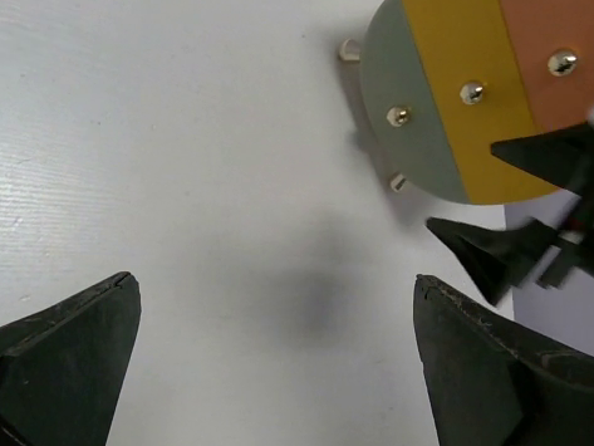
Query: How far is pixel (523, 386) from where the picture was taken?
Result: 3.1 inches
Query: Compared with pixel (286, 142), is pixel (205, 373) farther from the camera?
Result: nope
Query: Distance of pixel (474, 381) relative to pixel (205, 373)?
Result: 11.8 inches
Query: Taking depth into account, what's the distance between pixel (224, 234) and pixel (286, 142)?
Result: 4.5 inches
